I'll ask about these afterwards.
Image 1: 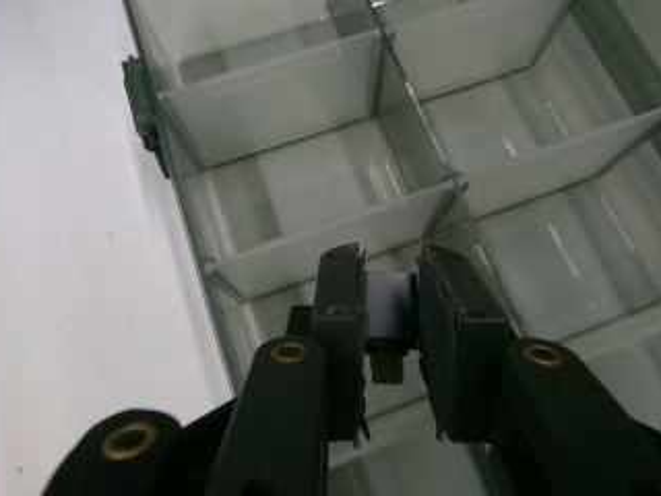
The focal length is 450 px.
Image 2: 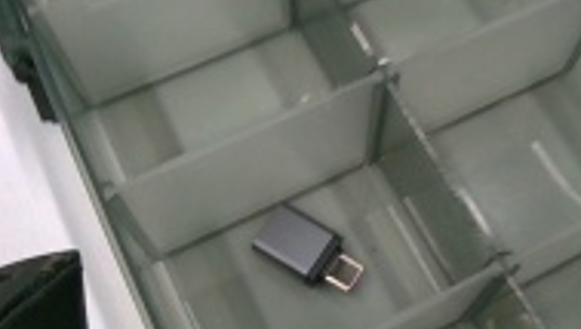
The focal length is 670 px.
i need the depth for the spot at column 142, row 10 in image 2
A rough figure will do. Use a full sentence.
The distance between the camera and the spot at column 142, row 10 in image 2 comes out to 17 cm.

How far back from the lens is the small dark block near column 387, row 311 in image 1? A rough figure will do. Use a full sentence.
Along the camera's viewing axis, the small dark block near column 387, row 311 in image 1 is 9 cm out.

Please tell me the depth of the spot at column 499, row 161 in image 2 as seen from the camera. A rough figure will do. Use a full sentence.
The z-distance from the camera to the spot at column 499, row 161 in image 2 is 18 cm.

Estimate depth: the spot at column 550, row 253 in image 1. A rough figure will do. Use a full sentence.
The z-distance from the camera to the spot at column 550, row 253 in image 1 is 15 cm.

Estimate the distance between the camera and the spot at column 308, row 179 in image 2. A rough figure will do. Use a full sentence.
The depth of the spot at column 308, row 179 in image 2 is 17 cm.

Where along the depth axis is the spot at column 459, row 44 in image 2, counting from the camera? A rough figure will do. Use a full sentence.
The photo places the spot at column 459, row 44 in image 2 at a depth of 15 cm.

